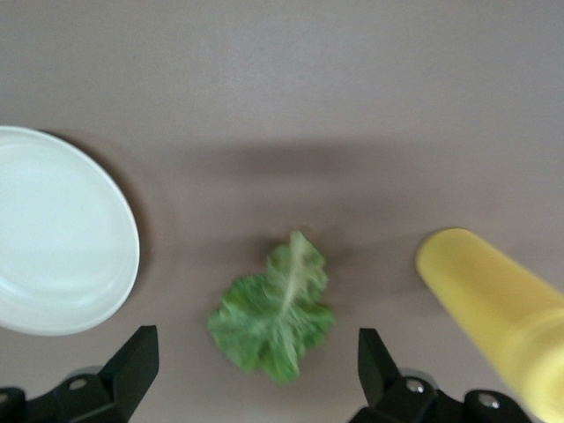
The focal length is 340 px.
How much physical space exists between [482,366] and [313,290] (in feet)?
0.71

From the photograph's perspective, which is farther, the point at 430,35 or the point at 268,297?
the point at 268,297

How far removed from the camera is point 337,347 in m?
0.37

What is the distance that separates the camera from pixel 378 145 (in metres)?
0.30

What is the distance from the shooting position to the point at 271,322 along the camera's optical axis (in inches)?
13.29

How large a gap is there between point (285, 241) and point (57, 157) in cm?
21.8

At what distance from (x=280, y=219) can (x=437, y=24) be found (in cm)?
21.0

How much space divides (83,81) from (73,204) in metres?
0.11

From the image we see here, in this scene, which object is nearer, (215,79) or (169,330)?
(215,79)

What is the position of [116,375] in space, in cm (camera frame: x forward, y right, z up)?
(11.3, -5.6, -5.5)

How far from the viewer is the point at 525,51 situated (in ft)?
0.92

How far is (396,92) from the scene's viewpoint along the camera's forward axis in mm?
289

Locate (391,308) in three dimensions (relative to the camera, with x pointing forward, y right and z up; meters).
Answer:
(0.353, 0.111, -0.100)

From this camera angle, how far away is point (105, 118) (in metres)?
0.30

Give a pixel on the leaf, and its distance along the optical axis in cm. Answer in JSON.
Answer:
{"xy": [272, 318], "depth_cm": 33.6}

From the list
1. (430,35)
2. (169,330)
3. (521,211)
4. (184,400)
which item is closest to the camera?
(430,35)

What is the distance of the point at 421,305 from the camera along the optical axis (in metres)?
0.35

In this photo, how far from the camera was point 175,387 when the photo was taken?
15.09 inches
